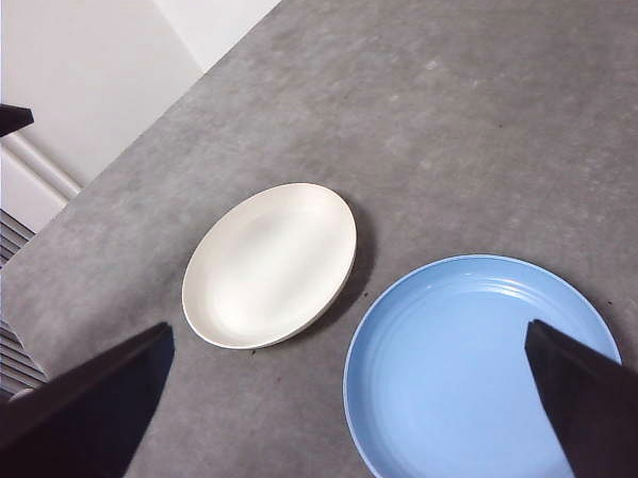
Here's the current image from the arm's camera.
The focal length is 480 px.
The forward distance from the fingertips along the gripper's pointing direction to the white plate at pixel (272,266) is 14.2 inches.
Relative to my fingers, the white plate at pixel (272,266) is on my left.
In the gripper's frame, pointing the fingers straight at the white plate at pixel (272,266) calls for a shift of 3.3 inches to the left and 6.3 inches down.
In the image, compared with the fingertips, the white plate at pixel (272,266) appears higher.
